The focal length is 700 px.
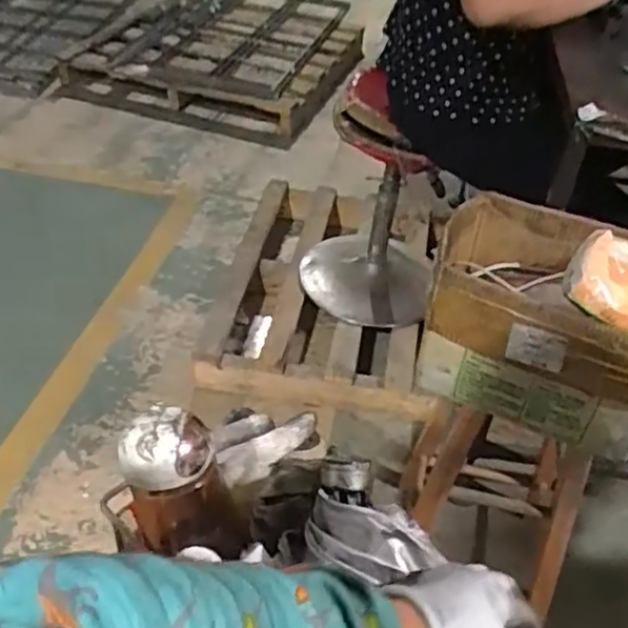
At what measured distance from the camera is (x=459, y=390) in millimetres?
833

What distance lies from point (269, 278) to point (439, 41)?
2.760 ft

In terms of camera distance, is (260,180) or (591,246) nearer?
(591,246)

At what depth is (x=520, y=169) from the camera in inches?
60.01

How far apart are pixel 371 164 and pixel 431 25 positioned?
102.2 cm

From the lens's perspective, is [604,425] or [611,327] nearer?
[611,327]

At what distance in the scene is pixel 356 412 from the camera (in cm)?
160.9

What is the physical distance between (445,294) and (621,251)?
18.8cm

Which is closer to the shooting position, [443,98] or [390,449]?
[443,98]

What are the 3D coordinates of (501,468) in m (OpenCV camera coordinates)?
(0.389, 0.322, 1.422)

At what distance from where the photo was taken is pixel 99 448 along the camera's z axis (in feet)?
4.872

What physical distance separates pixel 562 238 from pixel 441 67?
0.574 metres

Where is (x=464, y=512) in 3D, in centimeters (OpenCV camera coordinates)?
(30.7, 40.7, 139.7)

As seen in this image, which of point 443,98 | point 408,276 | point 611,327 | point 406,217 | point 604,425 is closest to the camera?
point 611,327

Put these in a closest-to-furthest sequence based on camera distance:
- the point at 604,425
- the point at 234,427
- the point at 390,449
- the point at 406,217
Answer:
the point at 234,427
the point at 604,425
the point at 390,449
the point at 406,217

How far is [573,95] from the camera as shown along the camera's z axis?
40.37 inches

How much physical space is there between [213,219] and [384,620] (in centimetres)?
194.6

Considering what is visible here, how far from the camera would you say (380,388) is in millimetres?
1591

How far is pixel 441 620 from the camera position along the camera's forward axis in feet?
1.347

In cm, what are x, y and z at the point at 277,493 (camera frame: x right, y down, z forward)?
(-3.1, 15.2, 58.3)

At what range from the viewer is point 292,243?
2196mm

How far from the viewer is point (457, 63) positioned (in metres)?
1.305

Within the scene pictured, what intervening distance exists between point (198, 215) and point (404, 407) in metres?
1.033
